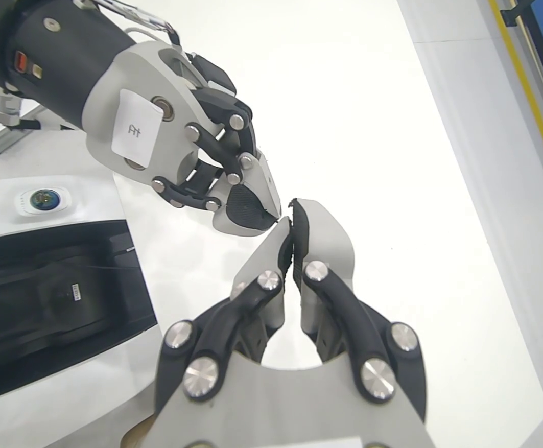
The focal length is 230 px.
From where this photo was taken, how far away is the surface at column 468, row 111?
About 106.7 centimeters from the camera.

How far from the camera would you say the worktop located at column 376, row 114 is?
Around 36.8 centimeters.

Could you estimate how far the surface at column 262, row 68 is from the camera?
Roughly 35.0 centimeters.

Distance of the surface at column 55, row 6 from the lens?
12.0 centimeters from the camera.

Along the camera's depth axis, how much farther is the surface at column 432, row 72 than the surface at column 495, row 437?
The surface at column 432, row 72 is 71.0 centimeters farther back.

